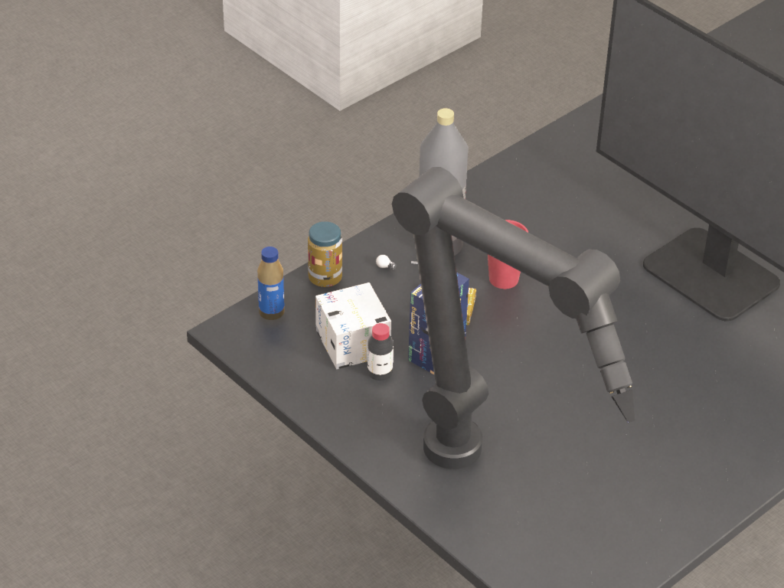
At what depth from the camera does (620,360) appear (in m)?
2.84

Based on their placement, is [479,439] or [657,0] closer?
[479,439]

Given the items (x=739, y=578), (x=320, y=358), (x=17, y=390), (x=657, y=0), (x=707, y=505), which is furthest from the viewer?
(x=657, y=0)

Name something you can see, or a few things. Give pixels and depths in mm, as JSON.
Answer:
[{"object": "jar", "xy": [325, 254], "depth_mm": 3428}, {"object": "box", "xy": [348, 322], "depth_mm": 3296}]

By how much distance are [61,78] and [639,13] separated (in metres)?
2.21

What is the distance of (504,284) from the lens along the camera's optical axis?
137.27 inches

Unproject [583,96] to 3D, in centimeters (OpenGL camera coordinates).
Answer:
(51.8, 53.4, -508.2)

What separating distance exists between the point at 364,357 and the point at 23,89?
81.64 inches

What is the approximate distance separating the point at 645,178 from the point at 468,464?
725mm

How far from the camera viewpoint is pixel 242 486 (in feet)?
13.21

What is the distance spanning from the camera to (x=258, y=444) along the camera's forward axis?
13.512 ft

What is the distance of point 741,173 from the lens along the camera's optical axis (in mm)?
3337

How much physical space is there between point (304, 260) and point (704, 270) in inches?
51.74

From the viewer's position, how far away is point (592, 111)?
12.814 ft

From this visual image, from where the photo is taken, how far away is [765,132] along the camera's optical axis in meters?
3.24

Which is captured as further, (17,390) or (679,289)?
(17,390)

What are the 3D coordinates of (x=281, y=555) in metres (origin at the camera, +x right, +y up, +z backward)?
(-0.229, -0.542, -3.889)

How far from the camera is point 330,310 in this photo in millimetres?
3318
